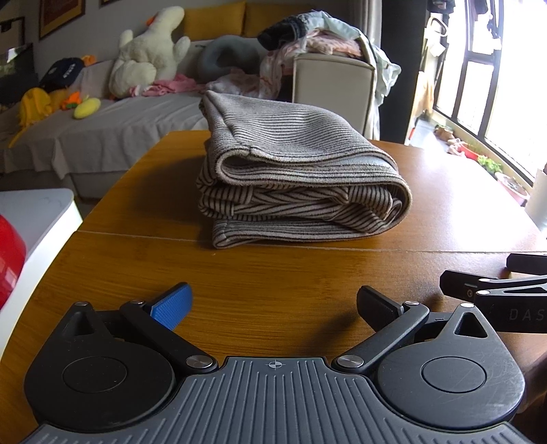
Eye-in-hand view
depth of the grey-covered sofa at pixel (103, 137)	0.821 m
distance camera to the white plush toy	1.054 m
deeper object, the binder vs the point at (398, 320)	Not in the image
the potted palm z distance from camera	Not in frame
range to the point at (367, 309)	0.125 m
